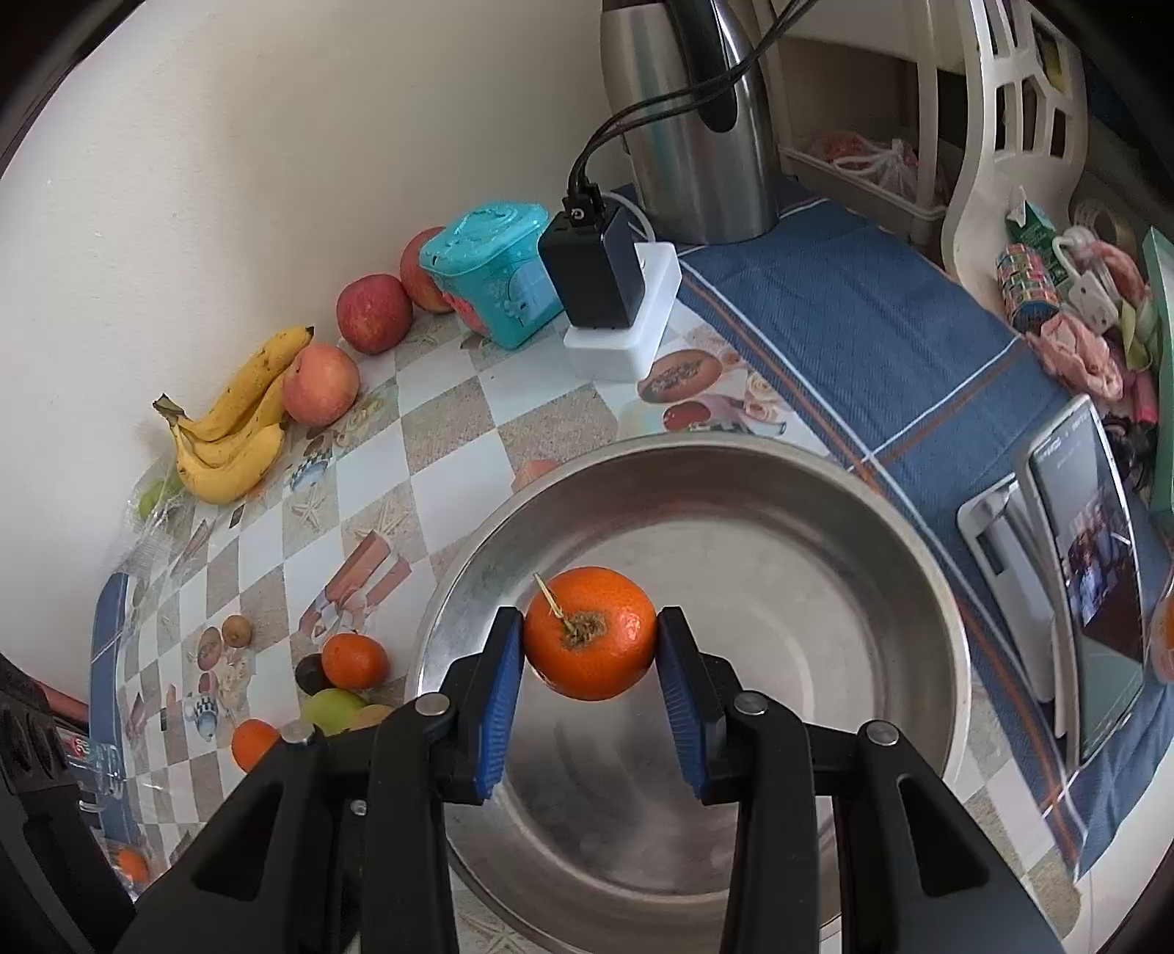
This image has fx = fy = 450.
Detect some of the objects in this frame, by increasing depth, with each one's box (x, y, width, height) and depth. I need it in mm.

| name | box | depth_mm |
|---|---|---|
| round metal basin | [408, 434, 562, 520] | 188 |
| black power adapter | [538, 184, 107, 145] | 198 |
| turquoise plastic container | [419, 203, 144, 146] | 245 |
| white power strip | [564, 242, 118, 140] | 247 |
| red apple | [282, 341, 78, 86] | 308 |
| yellow banana | [170, 423, 114, 82] | 332 |
| red apple | [400, 227, 53, 86] | 334 |
| red apple | [336, 274, 76, 81] | 335 |
| yellow banana | [153, 326, 160, 116] | 338 |
| yellow banana | [190, 373, 94, 94] | 346 |

